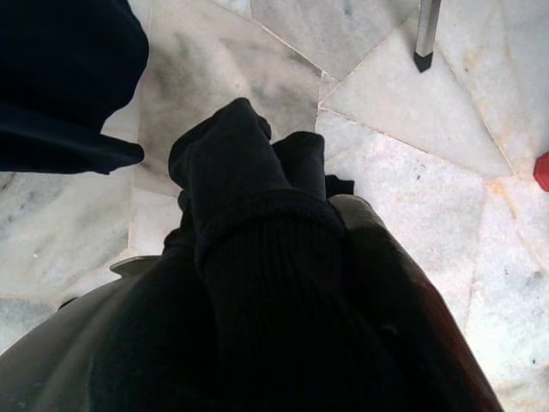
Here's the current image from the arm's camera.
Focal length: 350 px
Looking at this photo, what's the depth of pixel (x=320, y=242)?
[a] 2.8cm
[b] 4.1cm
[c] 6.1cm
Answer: [c] 6.1cm
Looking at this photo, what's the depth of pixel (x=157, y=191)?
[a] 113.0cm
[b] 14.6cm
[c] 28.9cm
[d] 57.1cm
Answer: [d] 57.1cm
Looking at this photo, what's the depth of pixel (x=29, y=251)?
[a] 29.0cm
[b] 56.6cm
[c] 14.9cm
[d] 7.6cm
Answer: [b] 56.6cm
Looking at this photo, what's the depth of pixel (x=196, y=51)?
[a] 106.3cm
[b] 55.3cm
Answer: [b] 55.3cm
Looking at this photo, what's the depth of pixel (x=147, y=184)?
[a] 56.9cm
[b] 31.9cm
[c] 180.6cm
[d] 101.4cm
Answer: [a] 56.9cm
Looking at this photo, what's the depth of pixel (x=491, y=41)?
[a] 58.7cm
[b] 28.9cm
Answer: [a] 58.7cm
